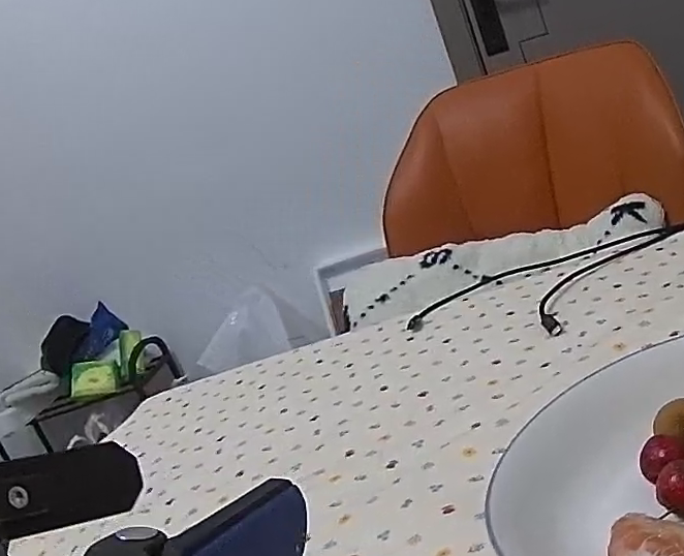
Tell me how far into the scene pixel x=45, y=139 sits, measured from the camera. A rough figure will do. Answer: It's 209 cm away.
Tell me how far into the scene pixel x=226, y=251 sits, measured from the camera. A rough figure will do. Answer: It's 207 cm away.
Tell me how far into the scene pixel x=673, y=136 sits, measured from the camera. A rough figure will do. Answer: It's 86 cm away.
Tell me how far into the scene pixel x=7, y=145 sits, measured from the camera. A rough figure will do. Answer: It's 212 cm away.
